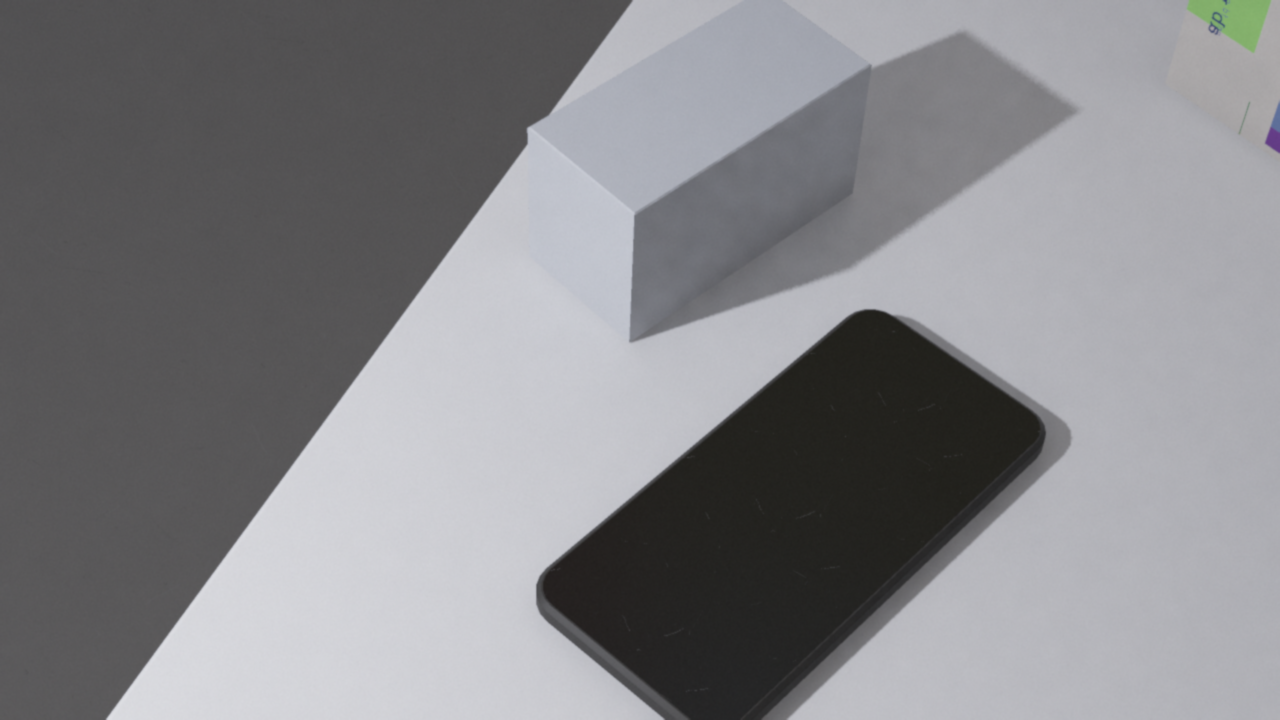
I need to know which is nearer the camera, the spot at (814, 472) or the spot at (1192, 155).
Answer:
The spot at (814, 472).
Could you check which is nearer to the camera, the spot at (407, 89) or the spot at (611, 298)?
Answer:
The spot at (611, 298).
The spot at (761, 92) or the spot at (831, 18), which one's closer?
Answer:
The spot at (761, 92).
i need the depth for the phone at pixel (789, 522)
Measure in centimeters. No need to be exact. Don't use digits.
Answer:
Sixty-four centimetres.
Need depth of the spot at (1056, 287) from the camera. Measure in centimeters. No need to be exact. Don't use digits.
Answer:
Seventy-one centimetres.
